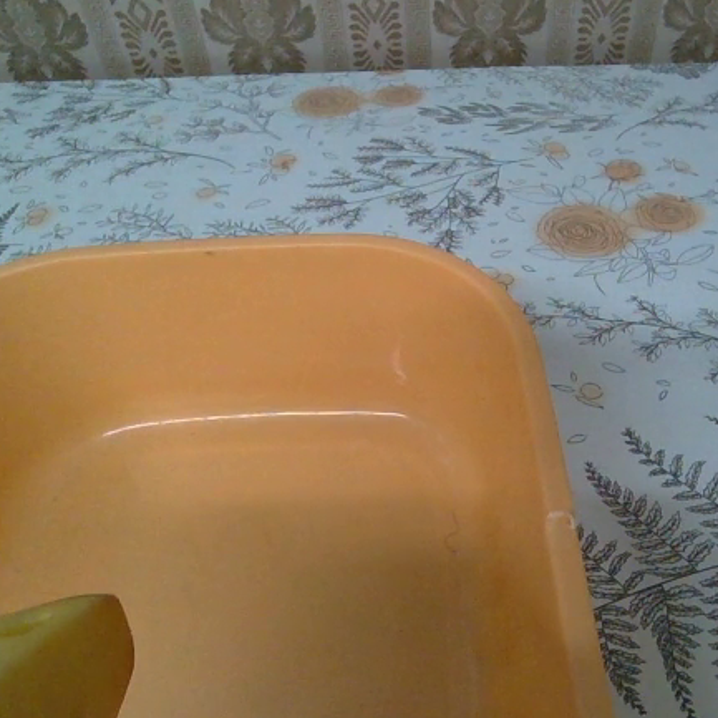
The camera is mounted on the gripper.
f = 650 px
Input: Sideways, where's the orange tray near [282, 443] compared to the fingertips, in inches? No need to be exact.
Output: 2 inches left
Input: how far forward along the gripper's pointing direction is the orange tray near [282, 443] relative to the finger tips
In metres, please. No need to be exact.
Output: 0.11 metres
